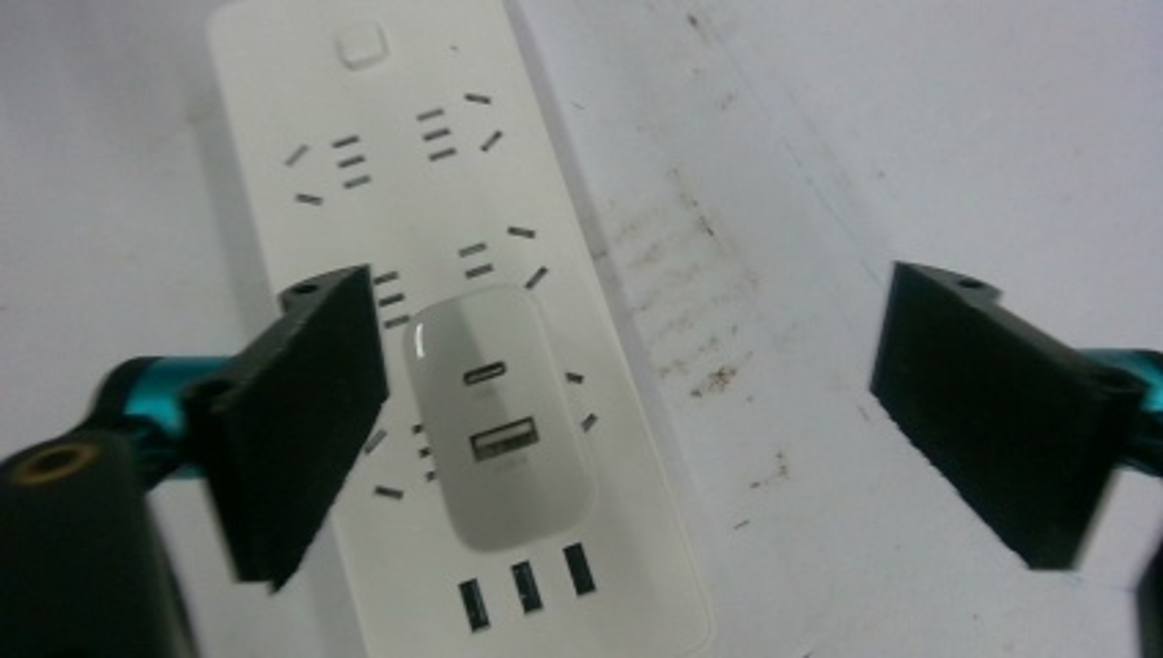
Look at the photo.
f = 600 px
What's the z-distance of the white USB charger from the camera (inches)? Digits only.
=> 6.2
Longest side of the white USB charger — how long (inches)? Digits only.
=> 2.7
The white USB charger: how wide (inches)? Digits only.
=> 1.5
